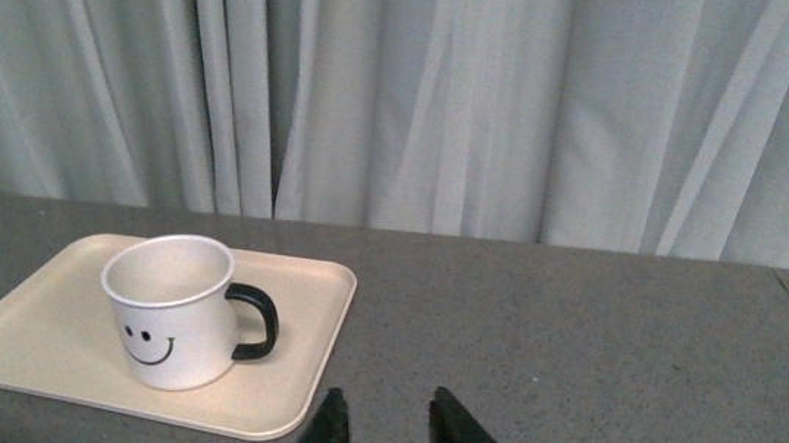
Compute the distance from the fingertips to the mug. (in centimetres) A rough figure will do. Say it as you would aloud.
Thirty-four centimetres
